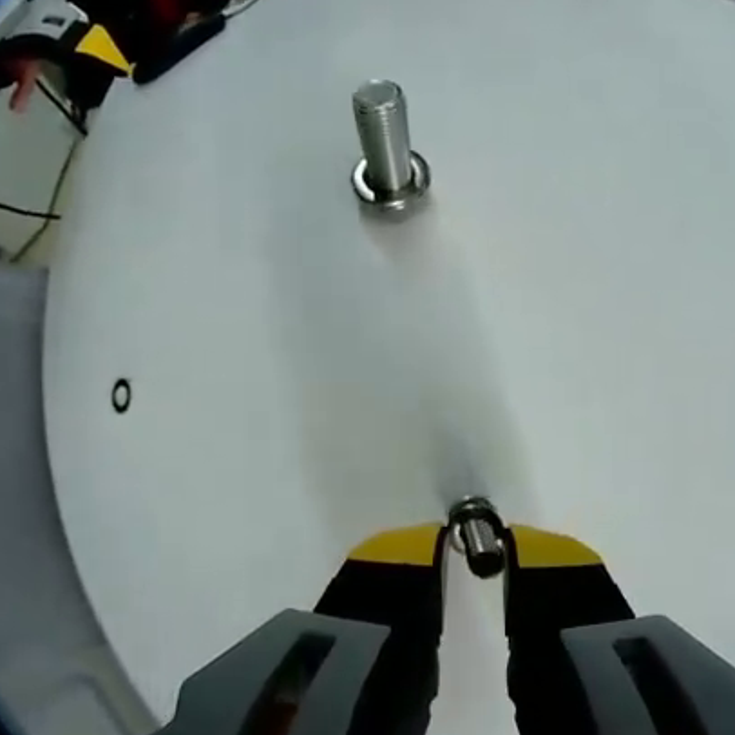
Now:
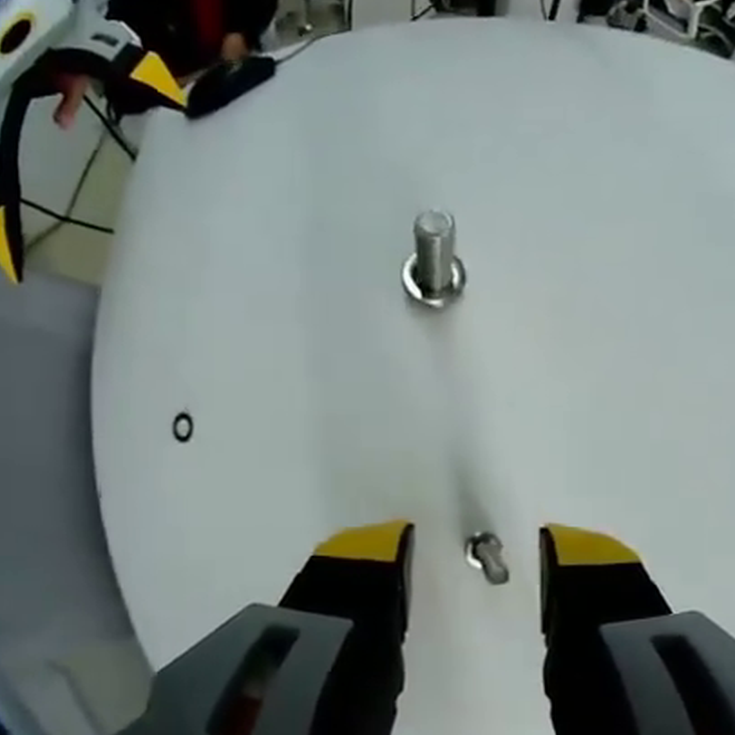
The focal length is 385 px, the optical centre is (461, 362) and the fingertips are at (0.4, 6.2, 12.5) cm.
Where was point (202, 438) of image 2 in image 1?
[144, 406]
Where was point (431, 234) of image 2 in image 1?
[373, 104]
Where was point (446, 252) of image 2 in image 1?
[395, 130]
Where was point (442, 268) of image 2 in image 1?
[396, 158]
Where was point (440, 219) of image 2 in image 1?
[383, 90]
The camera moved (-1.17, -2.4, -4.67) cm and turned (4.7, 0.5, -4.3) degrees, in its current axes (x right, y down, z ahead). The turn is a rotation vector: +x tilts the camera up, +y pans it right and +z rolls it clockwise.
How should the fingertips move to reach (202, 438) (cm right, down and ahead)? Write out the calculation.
In image 1: (144, 406)
Lens distortion: too large to triangulate
Estimated depth ~ 19.4 cm
Right of the camera ~ -15.9 cm
Down from the camera ~ 4.6 cm
From the fingertips = (right, down, depth) - fingertips = (-15.9, 4.6, 19.4) - (0.4, 6.2, 12.5) = (-16.3, -1.6, 6.9) cm
Between the fingers? no
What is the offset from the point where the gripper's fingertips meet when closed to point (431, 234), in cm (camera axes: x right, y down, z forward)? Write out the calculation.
In image 1: (373, 104)
Lens distortion: too large to triangulate
Estimated depth ~ 16.4 cm
Right of the camera ~ -1.3 cm
Down from the camera ~ -5.7 cm
From the fingertips = (right, down, depth) - fingertips = (-1.3, -5.7, 16.4) - (0.4, 6.2, 12.5) = (-1.7, -11.9, 3.9) cm
Between the fingers? no
